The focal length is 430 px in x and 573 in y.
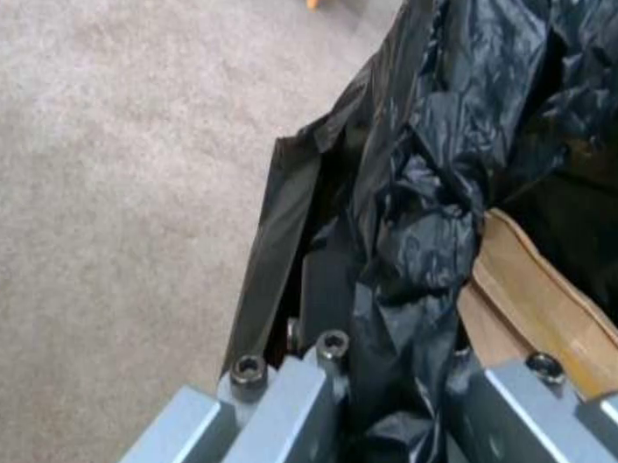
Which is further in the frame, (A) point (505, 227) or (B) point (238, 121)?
(B) point (238, 121)

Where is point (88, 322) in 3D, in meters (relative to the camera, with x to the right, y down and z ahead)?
(-0.248, 0.077, 0.490)

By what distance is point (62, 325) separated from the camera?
475 millimetres

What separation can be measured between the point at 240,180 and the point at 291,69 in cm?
36.0

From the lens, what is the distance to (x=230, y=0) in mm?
1047

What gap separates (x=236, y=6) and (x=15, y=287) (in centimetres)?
74.0

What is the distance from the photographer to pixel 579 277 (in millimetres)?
199

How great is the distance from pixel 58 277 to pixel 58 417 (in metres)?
0.131

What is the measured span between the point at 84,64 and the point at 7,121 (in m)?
0.160

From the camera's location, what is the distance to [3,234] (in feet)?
1.652

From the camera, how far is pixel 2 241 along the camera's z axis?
1.635 feet

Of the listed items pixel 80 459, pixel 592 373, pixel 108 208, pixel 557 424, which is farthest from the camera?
pixel 108 208

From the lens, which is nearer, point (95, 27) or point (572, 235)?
point (572, 235)

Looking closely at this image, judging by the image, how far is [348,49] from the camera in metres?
1.192

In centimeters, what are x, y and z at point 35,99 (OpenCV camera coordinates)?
(-39.3, -14.3, 63.1)

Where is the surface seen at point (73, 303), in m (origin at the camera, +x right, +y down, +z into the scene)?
(-0.266, 0.061, 0.494)

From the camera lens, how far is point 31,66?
66.1cm

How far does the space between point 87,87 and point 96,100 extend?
2.7 cm

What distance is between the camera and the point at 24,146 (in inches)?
22.82

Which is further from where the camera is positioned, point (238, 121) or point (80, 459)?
point (238, 121)

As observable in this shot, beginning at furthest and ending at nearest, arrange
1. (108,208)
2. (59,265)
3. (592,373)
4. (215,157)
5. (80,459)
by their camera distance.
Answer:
1. (215,157)
2. (108,208)
3. (59,265)
4. (80,459)
5. (592,373)

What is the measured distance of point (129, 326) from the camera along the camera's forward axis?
0.507 meters

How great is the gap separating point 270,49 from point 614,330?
3.039 feet
